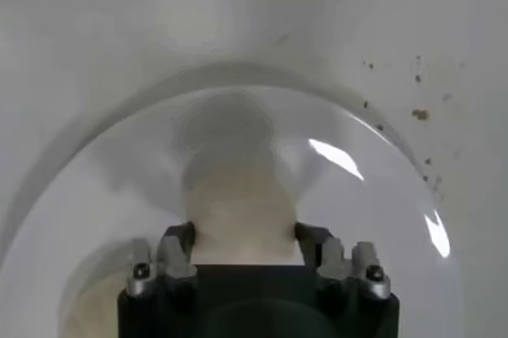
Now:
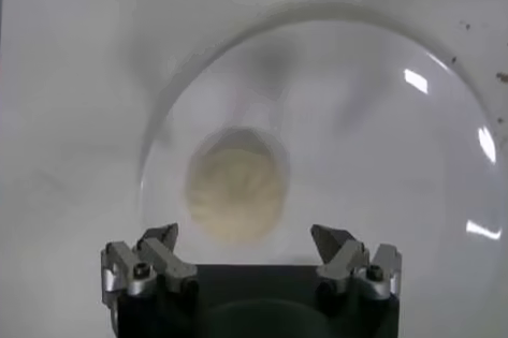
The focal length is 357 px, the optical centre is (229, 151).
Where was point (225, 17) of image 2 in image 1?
[83, 99]
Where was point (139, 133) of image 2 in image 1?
out of view
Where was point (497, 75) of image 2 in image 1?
[413, 113]
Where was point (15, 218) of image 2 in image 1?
out of view
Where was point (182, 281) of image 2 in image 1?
on the gripper
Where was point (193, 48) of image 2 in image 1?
[47, 145]
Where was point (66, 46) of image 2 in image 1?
out of view
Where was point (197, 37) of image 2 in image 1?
[49, 129]
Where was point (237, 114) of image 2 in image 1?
[119, 220]
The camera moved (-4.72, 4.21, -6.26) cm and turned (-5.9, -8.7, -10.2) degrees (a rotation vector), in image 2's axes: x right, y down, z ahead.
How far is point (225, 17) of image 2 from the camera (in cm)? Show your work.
Same point in image 1: (83, 99)
Lens distortion: small
Corrected for the turn = (83, 99) rotated by (5.9, 8.7, 10.2) degrees = (154, 44)
Parallax in x = 154 - 225 = -71 px
Pixels from centre = 154 - 229 = -75 px
Depth = (focal length * move right - pixels from centre * move ahead) / parallax = (357 * (-4.72) - (-75) * (-6.26)) / (-71) = (-1685.04 - 469.5) / (-71) = -2154.54 / (-71) = 30.3 cm
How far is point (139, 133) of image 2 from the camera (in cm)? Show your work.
Same point in image 1: out of view, so can't triangulate
Estimated depth: about 31.0 cm
